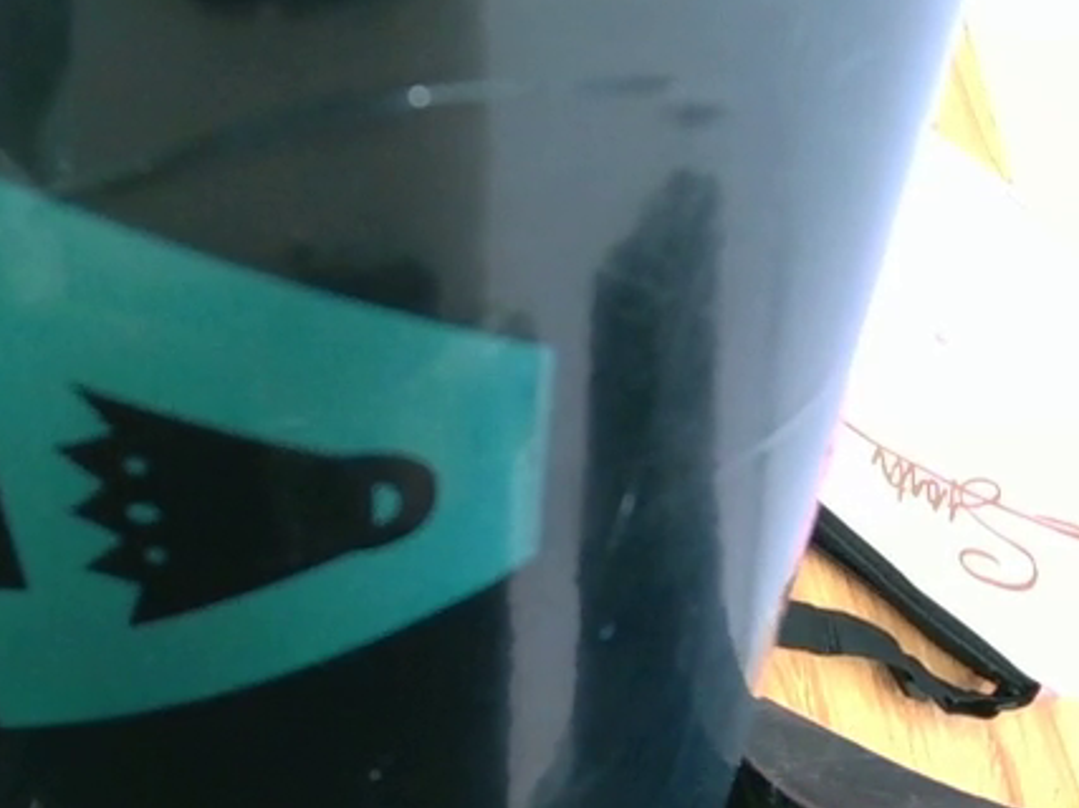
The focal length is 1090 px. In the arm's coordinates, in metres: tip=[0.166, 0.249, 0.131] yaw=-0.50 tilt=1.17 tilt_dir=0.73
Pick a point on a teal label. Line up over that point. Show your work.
Teal label: pixel (264, 440)
Going straight down, the gripper lands at: (44, 636)
Error right in the picture ≈ -0.062 m, ignoring height (the point only appears right of the landing spot because of the viewpoint)
Error up in the picture ≈ 0.001 m
Picture right, in the arm's axes = (cos(yaw), sin(yaw)) = (cos(-0.50), sin(-0.50)) = (0.878, -0.479)
Picture up, in the arm's axes = (-sin(yaw), cos(yaw)) = (0.479, 0.878)
Move = error right × picture right + error up × picture up = -0.062 × (0.878, -0.479) + 0.001 × (0.479, 0.878) = (-0.054, 0.031) m
New position = tip + move = (0.166, 0.249) + (-0.054, 0.031) = (0.112, 0.280) m
Length of the move = √((-0.054)² + 0.031²) = 0.062 m
Lined up before the move (within 0.02 m)? 0.062 ≥ 0.02, so no
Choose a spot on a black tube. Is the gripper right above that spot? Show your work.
Black tube: pixel (256, 233)
Going straight down, the gripper lands at: (44, 636)
Error right in the picture ≈ -0.065 m, ignoring height (the point only appears right of the landing spot because of the viewpoint)
Error up in the picture ≈ 0.009 m
Picture right, in the arm's axes = (cos(yaw), sin(yaw)) = (cos(-0.50), sin(-0.50)) = (0.878, -0.479)
Picture up, in the arm's axes = (-sin(yaw), cos(yaw)) = (0.479, 0.878)
Move = error right × picture right + error up × picture up = -0.065 × (0.878, -0.479) + 0.009 × (0.479, 0.878) = (-0.053, 0.039) m
New position = tip + move = (0.166, 0.249) + (-0.053, 0.039) = (0.113, 0.288) m
Length of the move = √((-0.053)² + 0.039²) = 0.066 m
Lined up (within 0.02 m)? 0.066 ≥ 0.02, so no
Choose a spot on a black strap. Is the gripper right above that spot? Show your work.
Black strap: pixel (830, 635)
Going straight down, the gripper lands at: (44, 636)
Error right in the picture ≈ 0.312 m
Error up in the picture ≈ 0.005 m
Picture right, in the arm's axes = (cos(yaw), sin(yaw)) = (cos(-0.50), sin(-0.50)) = (0.878, -0.479)
Picture up, in the arm's axes = (-sin(yaw), cos(yaw)) = (0.479, 0.878)
Move = error right × picture right + error up × picture up = 0.312 × (0.878, -0.479) + 0.005 × (0.479, 0.878) = (0.276, -0.145) m
New position = tip + move = (0.166, 0.249) + (0.276, -0.145) = (0.442, 0.104) m
Length of the move = √(0.276² + (-0.145)²) = 0.312 m
Lined up (within 0.02 m)? 0.312 ≥ 0.02, so no
